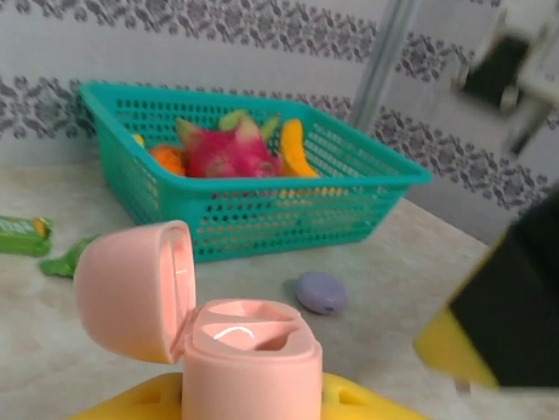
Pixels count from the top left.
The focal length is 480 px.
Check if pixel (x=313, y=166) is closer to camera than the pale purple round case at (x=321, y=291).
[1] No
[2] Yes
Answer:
1
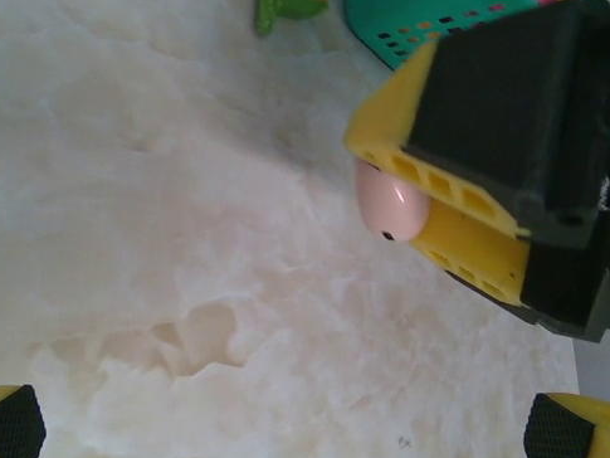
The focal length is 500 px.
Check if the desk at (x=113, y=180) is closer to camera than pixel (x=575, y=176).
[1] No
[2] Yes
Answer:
1
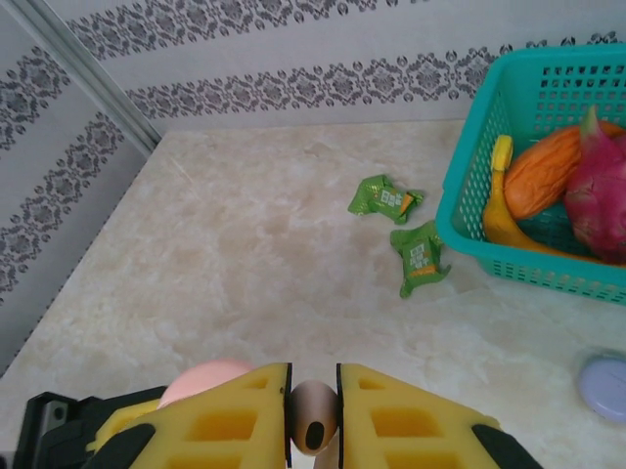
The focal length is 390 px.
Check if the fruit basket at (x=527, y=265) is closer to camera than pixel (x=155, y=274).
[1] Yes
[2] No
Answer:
1
